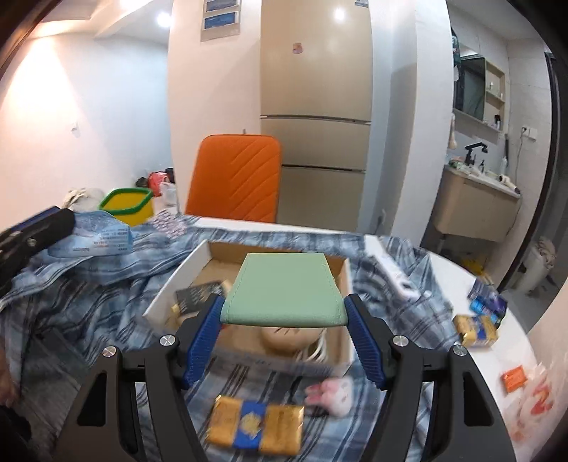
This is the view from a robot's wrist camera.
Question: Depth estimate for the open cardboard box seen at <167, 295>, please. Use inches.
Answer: That's 10.2 in.

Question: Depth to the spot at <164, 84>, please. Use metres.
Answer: 2.349 m, roughly.

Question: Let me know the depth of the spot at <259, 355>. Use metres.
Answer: That's 0.191 m.

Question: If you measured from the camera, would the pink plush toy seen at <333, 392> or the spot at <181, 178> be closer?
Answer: The pink plush toy seen at <333, 392> is closer.

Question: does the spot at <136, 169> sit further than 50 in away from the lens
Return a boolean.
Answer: True

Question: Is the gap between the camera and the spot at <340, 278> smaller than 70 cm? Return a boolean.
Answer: True

